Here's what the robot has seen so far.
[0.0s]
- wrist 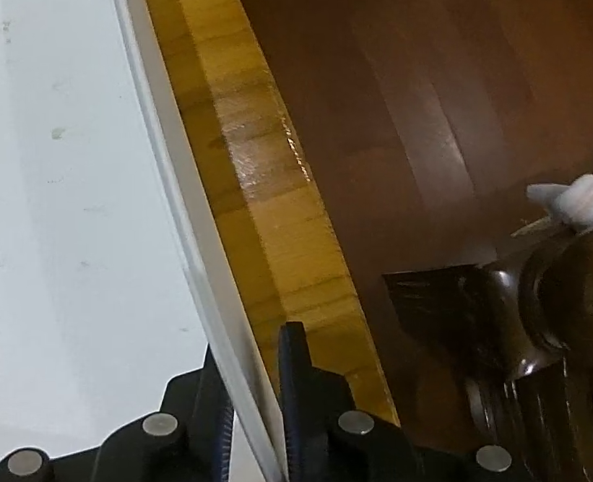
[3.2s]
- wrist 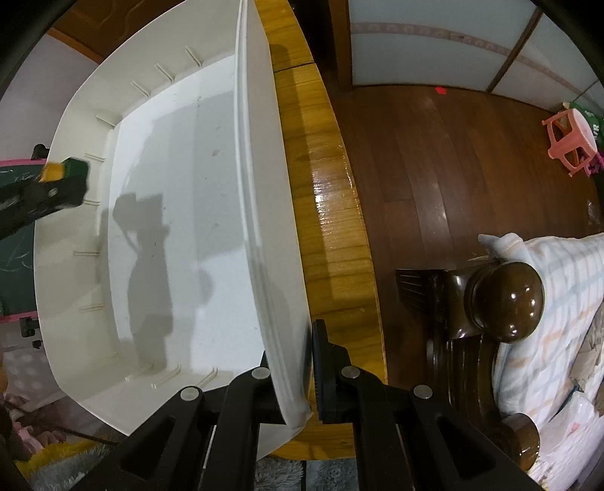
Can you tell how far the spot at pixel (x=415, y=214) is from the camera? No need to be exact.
29 inches.
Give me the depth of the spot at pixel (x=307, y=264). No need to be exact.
The spot at pixel (x=307, y=264) sits about 5 inches away.
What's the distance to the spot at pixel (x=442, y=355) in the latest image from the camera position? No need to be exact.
Looks like 18 inches.
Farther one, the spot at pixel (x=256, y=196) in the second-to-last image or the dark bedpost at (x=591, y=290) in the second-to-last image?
That would be the dark bedpost at (x=591, y=290) in the second-to-last image.
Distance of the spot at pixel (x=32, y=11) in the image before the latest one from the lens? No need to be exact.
It's about 7 inches away.
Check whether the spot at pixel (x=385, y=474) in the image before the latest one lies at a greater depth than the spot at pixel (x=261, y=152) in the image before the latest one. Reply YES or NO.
NO
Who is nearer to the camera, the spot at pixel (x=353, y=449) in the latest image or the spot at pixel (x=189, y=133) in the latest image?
The spot at pixel (x=353, y=449) in the latest image is closer.
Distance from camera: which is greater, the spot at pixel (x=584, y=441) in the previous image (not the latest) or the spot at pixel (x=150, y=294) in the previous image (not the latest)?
The spot at pixel (x=584, y=441) in the previous image (not the latest), by depth.
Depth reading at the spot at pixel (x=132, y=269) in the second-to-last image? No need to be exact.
The camera is 6 inches from the spot at pixel (x=132, y=269) in the second-to-last image.
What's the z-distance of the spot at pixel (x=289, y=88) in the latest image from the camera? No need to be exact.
The spot at pixel (x=289, y=88) in the latest image sits about 6 inches away.
